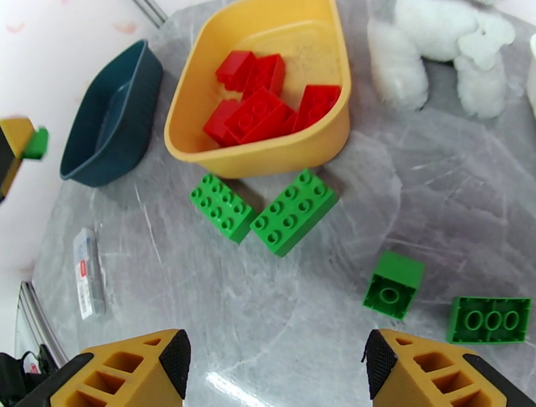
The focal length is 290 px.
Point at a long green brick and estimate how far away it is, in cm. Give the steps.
Location: (305, 201)
Opposite edges: (265, 243), (324, 182)
Apparent size = sqrt((324 - 265)^2 + (243 - 182)^2) = 85 px
Actual size: about 6.2 cm
Distance = focal length * actual size / apparent size = 290 * 6.2 / 85 = 21.2 cm
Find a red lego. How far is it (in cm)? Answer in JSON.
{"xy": [266, 73], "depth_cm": 26.5}
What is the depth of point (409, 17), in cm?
14.7
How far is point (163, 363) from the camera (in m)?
0.066
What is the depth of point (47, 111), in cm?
41.4
